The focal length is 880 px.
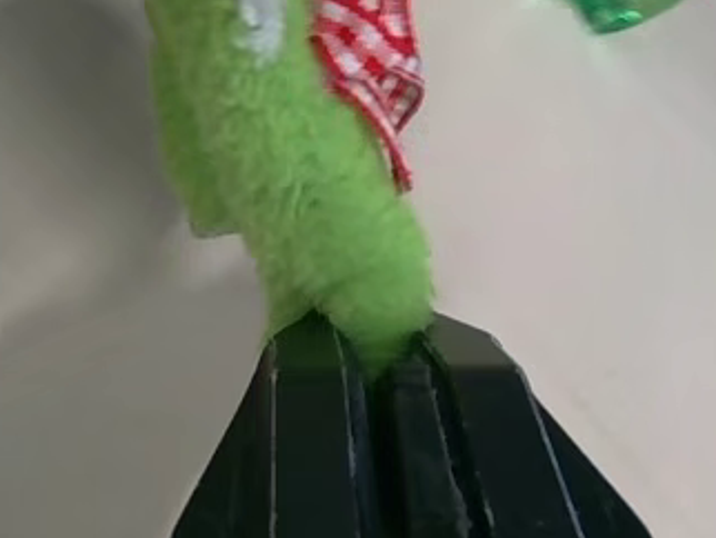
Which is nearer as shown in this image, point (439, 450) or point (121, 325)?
point (439, 450)

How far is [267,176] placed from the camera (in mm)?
85

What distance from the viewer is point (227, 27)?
86mm

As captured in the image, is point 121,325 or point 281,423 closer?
point 281,423

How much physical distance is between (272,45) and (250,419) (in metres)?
0.036

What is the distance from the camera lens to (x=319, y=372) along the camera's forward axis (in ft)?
0.254

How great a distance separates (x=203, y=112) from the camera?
0.292 ft

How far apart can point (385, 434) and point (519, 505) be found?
0.045ft

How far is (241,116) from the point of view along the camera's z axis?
85 millimetres

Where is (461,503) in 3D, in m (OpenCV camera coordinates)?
(0.008, 0.018, 0.067)

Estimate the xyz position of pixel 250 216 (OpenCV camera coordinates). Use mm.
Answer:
(-11, -5, 88)

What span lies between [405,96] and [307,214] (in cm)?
1.8

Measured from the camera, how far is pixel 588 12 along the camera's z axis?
301 millimetres

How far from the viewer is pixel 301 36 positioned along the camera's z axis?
0.087 meters

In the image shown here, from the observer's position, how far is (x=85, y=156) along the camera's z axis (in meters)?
0.129

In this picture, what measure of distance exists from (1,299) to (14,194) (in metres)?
0.016

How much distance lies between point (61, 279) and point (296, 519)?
69 mm

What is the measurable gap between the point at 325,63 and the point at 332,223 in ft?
0.053

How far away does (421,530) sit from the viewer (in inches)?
2.56

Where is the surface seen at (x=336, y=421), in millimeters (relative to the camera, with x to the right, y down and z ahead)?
(-2, 12, 71)
